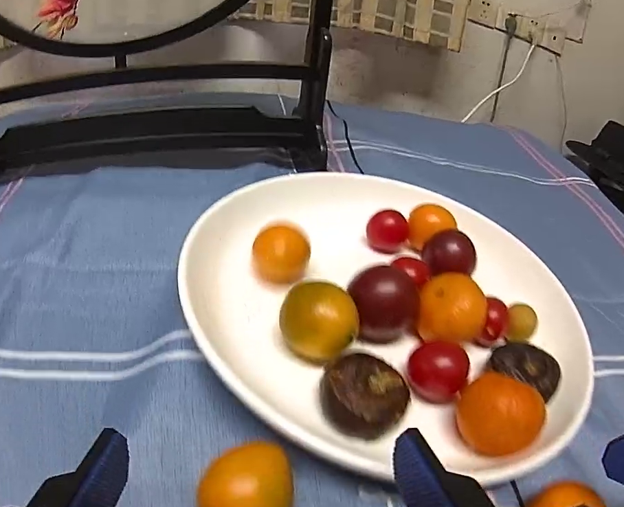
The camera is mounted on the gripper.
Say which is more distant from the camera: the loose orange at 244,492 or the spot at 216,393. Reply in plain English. Comparing the spot at 216,393 and the loose orange at 244,492, the more distant object is the spot at 216,393.
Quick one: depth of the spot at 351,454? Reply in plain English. Measured from the camera, the spot at 351,454 is 13.9 centimetres away.
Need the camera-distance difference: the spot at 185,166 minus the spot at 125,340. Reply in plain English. Seen from the camera, the spot at 185,166 lies further off than the spot at 125,340 by about 17.6 centimetres.
